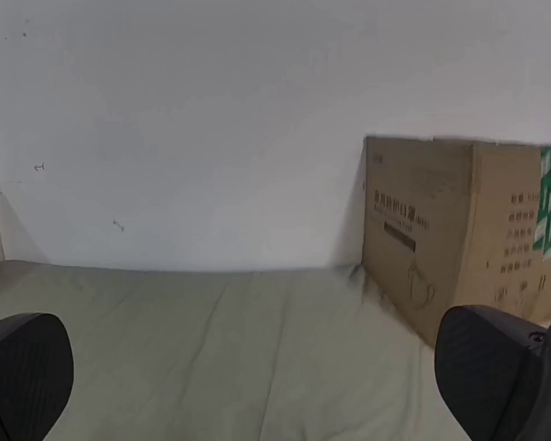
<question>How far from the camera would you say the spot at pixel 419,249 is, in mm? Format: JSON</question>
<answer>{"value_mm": 819}</answer>
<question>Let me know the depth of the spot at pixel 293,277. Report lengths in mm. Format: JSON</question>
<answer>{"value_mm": 1160}</answer>
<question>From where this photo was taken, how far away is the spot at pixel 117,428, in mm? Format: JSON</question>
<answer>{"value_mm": 476}</answer>
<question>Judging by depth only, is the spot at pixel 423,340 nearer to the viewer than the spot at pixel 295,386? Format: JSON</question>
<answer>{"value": false}</answer>
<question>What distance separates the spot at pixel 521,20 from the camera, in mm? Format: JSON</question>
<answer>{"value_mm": 1063}</answer>
